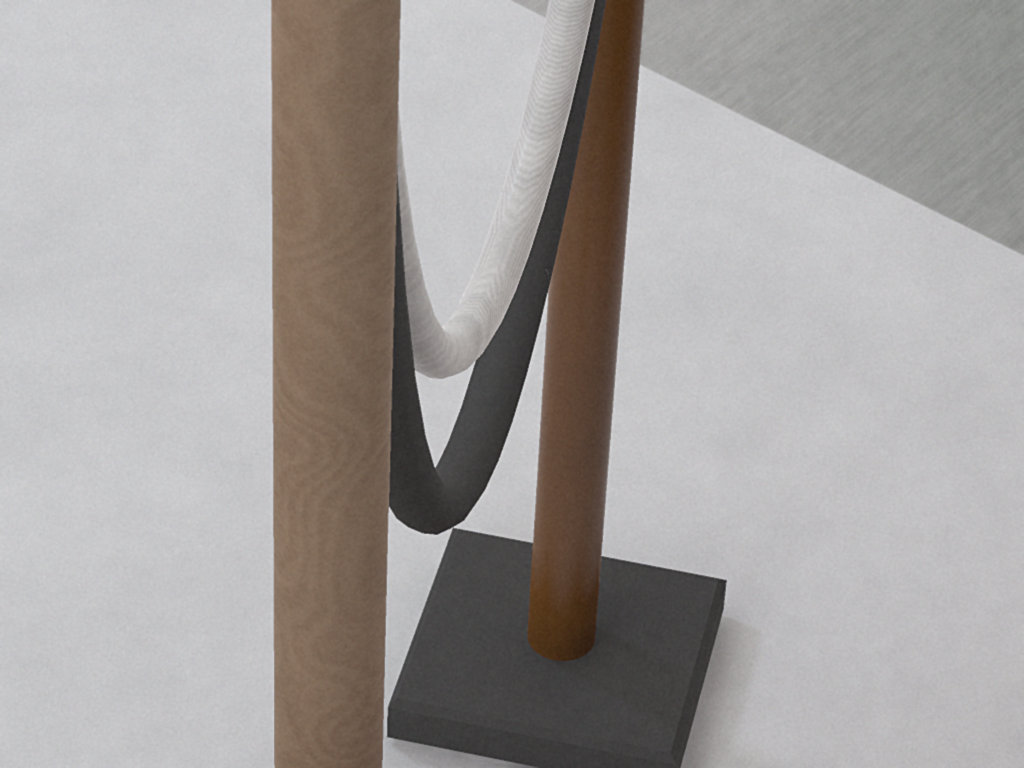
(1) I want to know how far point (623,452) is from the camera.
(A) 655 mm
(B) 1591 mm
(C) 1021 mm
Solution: (C) 1021 mm
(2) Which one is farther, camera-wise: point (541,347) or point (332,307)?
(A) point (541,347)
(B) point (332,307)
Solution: (A) point (541,347)
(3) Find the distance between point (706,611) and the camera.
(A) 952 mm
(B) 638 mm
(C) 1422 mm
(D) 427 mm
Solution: (A) 952 mm
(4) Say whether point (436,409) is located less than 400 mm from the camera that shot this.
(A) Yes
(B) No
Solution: (B) No
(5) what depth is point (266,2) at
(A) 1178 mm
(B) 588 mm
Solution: (A) 1178 mm
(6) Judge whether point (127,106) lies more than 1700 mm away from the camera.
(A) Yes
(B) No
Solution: (B) No
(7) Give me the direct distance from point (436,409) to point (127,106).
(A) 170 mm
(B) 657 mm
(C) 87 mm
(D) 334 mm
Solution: (A) 170 mm
